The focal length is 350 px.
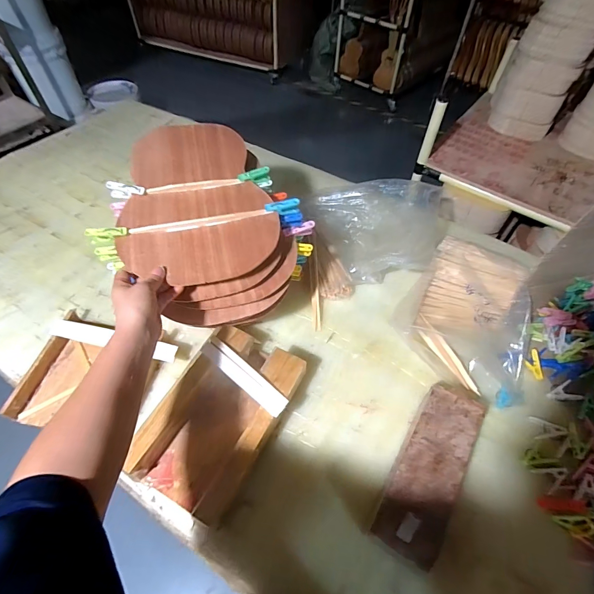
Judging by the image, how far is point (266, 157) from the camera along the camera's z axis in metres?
1.080

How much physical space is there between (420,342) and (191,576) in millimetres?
1043

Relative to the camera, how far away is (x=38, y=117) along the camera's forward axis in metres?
1.720

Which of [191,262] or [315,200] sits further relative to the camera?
[315,200]

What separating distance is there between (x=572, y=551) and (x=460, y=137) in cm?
104.5

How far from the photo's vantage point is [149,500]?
526 millimetres

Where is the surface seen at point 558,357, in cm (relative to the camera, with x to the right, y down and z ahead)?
(49.7, 11.5, 66.8)

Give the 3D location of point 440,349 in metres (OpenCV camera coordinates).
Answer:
(0.276, 0.101, 0.675)

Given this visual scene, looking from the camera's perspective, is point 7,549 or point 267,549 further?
point 267,549

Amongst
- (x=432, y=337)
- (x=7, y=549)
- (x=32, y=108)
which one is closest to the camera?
(x=7, y=549)

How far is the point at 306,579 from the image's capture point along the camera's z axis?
469mm

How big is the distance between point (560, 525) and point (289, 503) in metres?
0.391

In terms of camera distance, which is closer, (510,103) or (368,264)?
(368,264)

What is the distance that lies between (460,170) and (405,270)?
1.257 ft

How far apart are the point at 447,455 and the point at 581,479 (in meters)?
0.219

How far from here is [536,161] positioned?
3.417 ft

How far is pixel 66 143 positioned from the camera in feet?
3.440

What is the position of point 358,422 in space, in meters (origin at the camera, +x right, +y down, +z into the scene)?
(0.105, 0.215, 0.600)

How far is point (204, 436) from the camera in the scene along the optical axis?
22.42 inches

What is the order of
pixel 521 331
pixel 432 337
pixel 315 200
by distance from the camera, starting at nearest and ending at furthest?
pixel 521 331
pixel 432 337
pixel 315 200

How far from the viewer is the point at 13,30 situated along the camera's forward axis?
147.7 cm

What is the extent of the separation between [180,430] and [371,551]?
0.334 metres

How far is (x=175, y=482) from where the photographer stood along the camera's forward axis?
1.732ft
